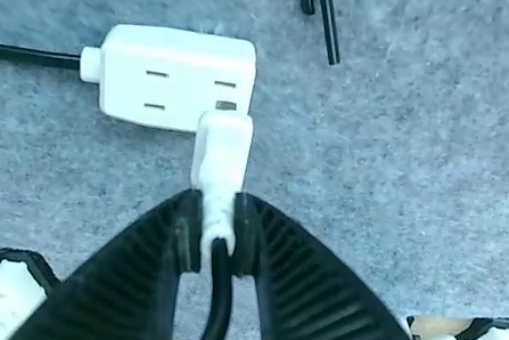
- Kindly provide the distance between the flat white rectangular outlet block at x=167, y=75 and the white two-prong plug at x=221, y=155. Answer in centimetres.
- ~4.1 centimetres
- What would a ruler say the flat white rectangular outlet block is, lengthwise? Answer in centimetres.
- ~5.8 centimetres
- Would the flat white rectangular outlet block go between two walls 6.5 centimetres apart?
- Yes
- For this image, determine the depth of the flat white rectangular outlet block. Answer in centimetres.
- ~16.6 centimetres
